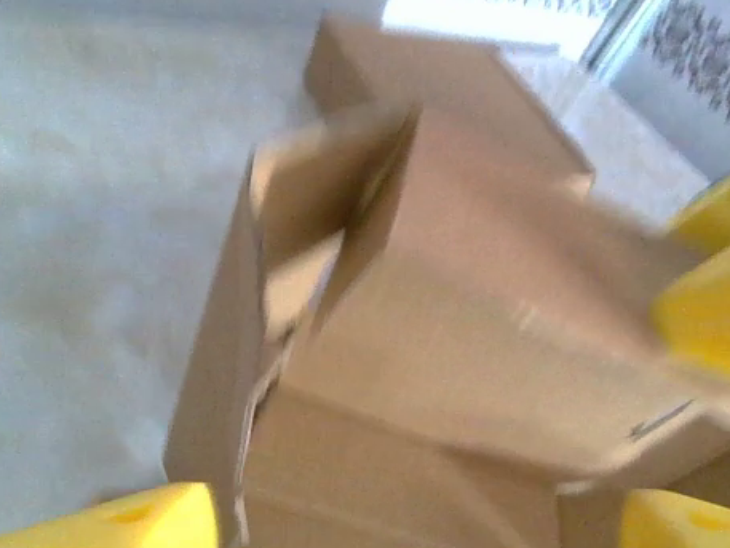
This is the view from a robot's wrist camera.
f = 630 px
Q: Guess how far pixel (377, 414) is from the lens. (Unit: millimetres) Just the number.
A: 273
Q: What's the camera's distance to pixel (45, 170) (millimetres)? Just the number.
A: 314
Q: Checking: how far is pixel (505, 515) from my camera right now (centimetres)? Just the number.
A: 27.5
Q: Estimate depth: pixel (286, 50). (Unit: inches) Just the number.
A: 18.8
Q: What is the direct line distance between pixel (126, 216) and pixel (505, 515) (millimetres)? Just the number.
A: 227
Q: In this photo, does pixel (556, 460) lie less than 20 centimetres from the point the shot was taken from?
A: No
